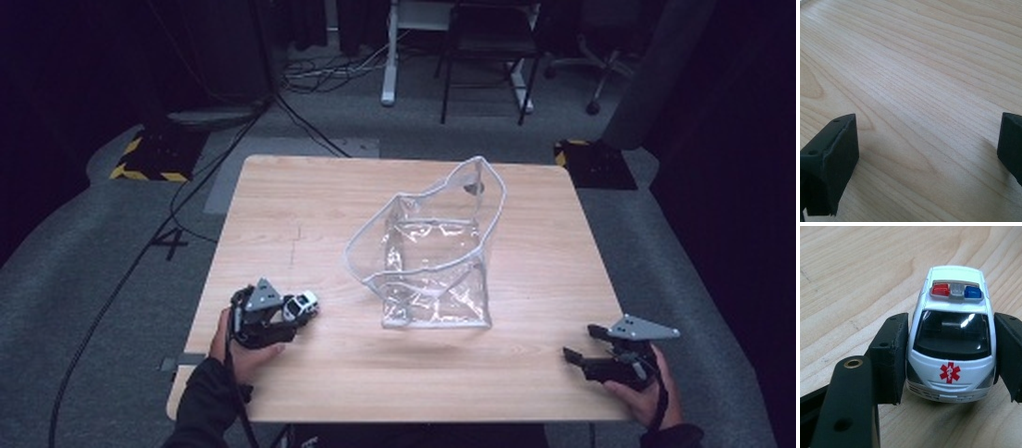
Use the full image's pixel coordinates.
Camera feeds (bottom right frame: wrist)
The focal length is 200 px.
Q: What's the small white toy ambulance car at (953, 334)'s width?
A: ~0.037 m
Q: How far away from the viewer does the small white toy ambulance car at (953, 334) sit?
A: ~0.086 m
